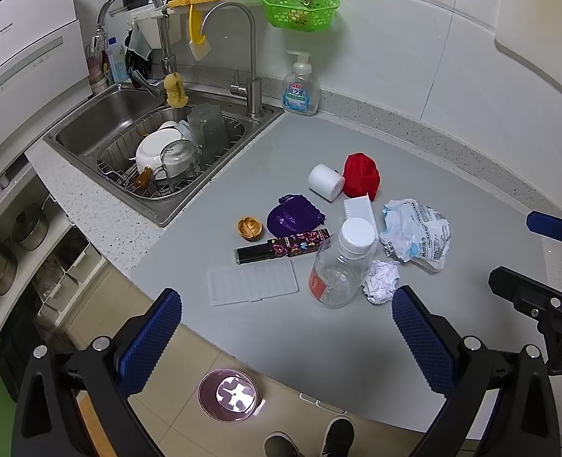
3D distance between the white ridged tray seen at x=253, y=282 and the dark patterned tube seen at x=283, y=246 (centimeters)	5.9
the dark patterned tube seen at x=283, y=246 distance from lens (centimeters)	31.9
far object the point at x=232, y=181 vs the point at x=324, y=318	point at x=232, y=181
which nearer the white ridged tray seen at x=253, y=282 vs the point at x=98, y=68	white ridged tray seen at x=253, y=282
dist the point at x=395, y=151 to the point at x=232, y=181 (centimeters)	34.6
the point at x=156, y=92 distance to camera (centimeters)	53.5
